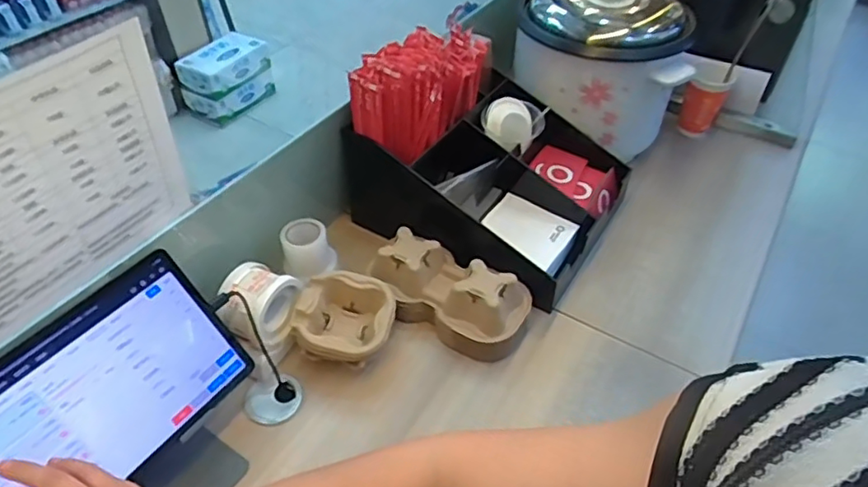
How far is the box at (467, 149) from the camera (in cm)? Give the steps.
Edge pixels: (346, 125), (593, 247)
Physical span ≈ 40.1 cm
Apparent span = √((593 - 346)² + (247 - 125)²) = 275 px
Focal length ≈ 600 px
Depth = focal length × physical span / apparent span = 600 × 40.1 / 275 = 87.5 cm
